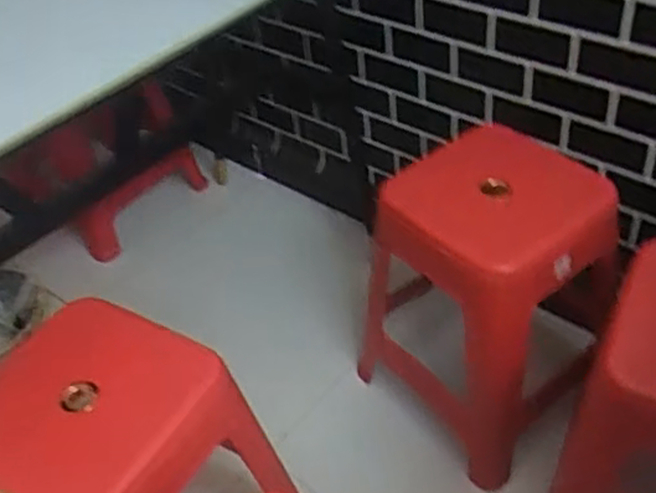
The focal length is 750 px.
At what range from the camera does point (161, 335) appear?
1020 mm

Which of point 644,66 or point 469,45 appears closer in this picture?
point 644,66

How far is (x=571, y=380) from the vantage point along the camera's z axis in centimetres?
119.4

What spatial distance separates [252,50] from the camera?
1.72 meters

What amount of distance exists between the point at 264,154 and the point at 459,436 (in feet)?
3.18

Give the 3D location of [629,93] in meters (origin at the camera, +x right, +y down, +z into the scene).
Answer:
(0.472, -0.239, 1.161)

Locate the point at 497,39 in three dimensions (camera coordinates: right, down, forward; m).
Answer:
(0.293, -0.357, 1.280)

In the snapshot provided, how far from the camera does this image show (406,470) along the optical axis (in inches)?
53.73

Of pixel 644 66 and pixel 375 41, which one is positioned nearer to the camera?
pixel 644 66

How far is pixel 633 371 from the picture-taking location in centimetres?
89.9

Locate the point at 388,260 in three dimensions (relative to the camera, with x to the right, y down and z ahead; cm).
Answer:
(10.3, 2.3, 126.6)

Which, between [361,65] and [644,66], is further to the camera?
[361,65]

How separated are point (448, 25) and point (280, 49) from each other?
0.44m

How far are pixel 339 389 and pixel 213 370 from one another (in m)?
0.61

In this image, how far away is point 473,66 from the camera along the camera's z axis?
1399 millimetres

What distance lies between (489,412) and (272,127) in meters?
0.97

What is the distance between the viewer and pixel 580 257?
3.516ft

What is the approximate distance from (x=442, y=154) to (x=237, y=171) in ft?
2.82

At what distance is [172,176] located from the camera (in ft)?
6.57

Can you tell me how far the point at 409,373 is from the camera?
54.25 inches

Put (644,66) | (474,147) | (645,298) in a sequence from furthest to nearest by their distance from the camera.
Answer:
(474,147) → (644,66) → (645,298)

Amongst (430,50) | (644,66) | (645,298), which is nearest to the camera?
(645,298)

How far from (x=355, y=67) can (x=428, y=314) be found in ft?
1.78
